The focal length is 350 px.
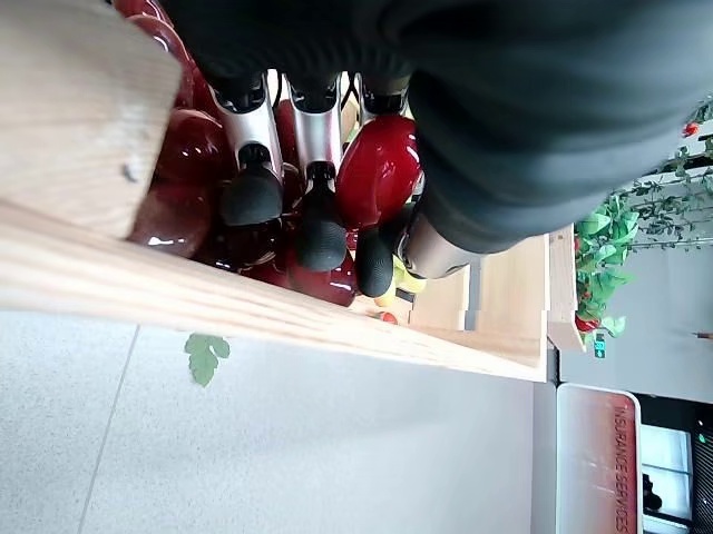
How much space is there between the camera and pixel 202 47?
0.07 meters

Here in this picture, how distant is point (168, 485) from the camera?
24.87 inches

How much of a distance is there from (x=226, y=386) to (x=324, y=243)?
2.390 feet

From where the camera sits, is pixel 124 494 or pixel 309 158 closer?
pixel 309 158

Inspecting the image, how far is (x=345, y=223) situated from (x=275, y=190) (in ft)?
0.08

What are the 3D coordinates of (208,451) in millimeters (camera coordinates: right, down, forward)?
(-307, 330, 696)

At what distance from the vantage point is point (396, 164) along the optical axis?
0.11 metres

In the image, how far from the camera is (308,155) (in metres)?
0.12

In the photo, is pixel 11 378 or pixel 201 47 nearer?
pixel 201 47

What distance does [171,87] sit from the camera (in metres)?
0.09

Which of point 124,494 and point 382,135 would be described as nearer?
point 382,135

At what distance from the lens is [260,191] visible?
0.10 meters

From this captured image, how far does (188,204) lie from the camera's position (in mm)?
115

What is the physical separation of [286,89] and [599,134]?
103mm

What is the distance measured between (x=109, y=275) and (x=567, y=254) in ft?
2.14

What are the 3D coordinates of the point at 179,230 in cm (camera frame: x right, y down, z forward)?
(-5.8, -1.8, 11.1)

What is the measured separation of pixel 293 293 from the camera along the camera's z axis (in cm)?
9.5
